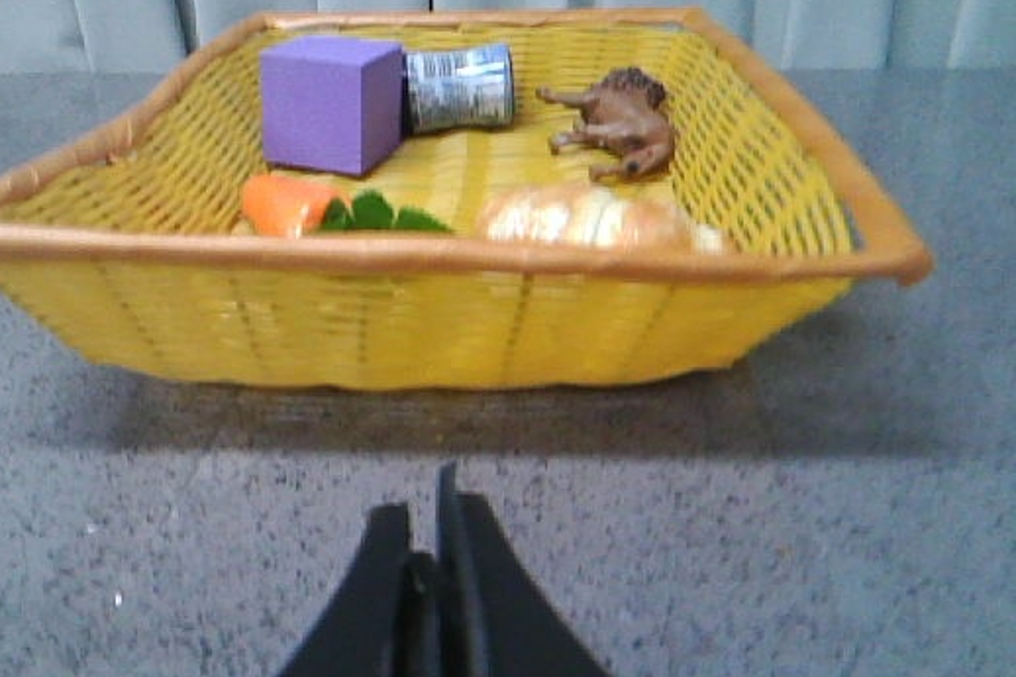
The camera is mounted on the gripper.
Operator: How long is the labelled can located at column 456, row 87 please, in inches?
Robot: 2.5 inches
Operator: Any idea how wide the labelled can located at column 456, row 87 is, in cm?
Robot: 4.4 centimeters
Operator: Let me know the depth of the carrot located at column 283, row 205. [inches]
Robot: 14.8 inches
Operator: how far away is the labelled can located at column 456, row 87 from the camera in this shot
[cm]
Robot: 55.6 centimeters
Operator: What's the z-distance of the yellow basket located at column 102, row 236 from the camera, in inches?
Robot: 10.6 inches
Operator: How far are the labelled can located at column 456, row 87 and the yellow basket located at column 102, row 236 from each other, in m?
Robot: 0.325 meters
